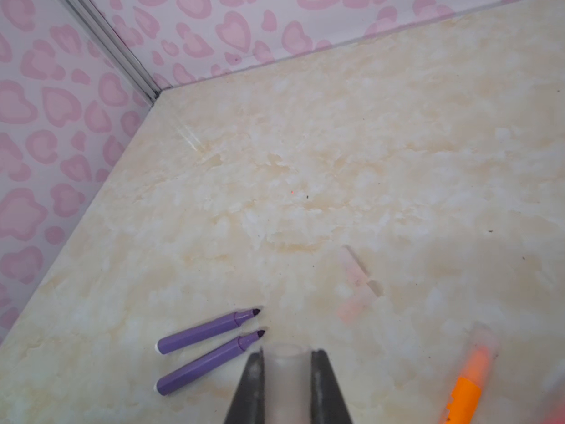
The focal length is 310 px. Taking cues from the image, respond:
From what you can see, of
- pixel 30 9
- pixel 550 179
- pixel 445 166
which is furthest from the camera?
pixel 30 9

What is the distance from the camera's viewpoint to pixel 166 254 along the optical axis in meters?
0.419

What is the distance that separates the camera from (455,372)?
22.7cm

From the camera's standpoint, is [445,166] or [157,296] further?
[157,296]

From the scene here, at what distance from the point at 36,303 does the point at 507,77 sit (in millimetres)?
708

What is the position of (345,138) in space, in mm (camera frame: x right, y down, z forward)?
(82, -89, 388)

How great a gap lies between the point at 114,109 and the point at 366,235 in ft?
2.154

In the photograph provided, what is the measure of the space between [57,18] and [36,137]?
228 millimetres

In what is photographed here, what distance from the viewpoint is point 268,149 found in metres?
0.442

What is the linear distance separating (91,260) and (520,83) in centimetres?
61.1

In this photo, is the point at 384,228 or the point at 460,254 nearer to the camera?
the point at 460,254

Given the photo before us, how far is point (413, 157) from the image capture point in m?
0.333

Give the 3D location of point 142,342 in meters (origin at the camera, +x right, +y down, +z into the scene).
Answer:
(-0.160, 0.140, 0.362)

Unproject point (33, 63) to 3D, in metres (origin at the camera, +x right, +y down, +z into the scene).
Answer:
(-0.464, -0.261, 0.561)

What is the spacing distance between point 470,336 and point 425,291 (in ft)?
0.139

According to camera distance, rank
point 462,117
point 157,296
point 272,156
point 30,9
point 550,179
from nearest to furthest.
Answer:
point 550,179 < point 462,117 < point 157,296 < point 272,156 < point 30,9

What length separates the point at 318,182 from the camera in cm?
37.0

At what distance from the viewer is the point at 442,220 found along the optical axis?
28.5 centimetres

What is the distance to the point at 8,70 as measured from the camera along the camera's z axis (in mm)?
531

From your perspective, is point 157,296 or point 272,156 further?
point 272,156

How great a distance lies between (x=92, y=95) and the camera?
65.5cm

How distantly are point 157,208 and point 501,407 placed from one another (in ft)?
1.492

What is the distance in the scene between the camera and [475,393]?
0.208 meters
